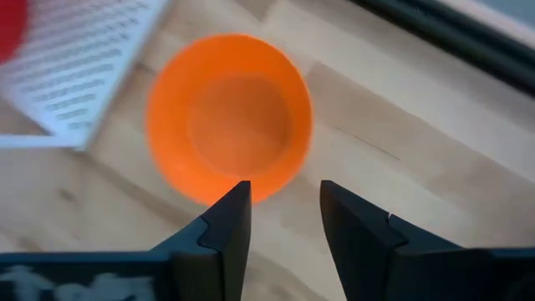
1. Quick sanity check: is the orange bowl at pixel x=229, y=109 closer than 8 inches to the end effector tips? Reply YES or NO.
YES.
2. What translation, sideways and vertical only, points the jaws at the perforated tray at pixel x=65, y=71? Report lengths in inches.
Move 7.9 inches left and 1.4 inches up.
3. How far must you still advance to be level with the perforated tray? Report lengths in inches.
Still 6.7 inches.
